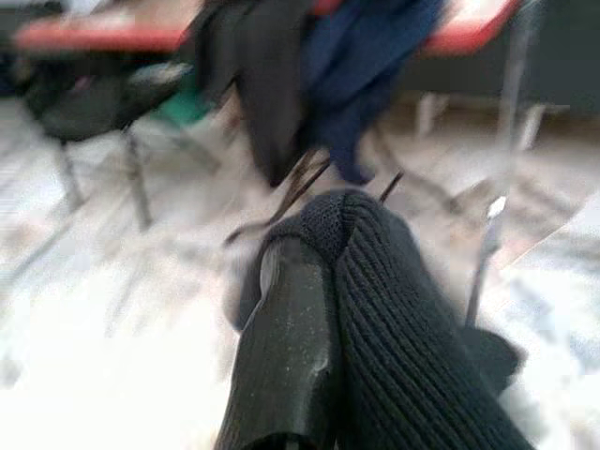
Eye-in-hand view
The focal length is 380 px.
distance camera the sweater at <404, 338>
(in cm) Somewhere near 6.3 cm.
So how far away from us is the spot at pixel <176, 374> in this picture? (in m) Looks like 0.921 m.
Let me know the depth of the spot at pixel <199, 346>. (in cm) It's about 97.4 cm away.
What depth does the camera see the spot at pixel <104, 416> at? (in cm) Approximately 86.6 cm.
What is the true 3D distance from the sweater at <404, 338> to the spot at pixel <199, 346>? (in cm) Roughly 99.7 cm.
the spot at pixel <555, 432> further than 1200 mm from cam No
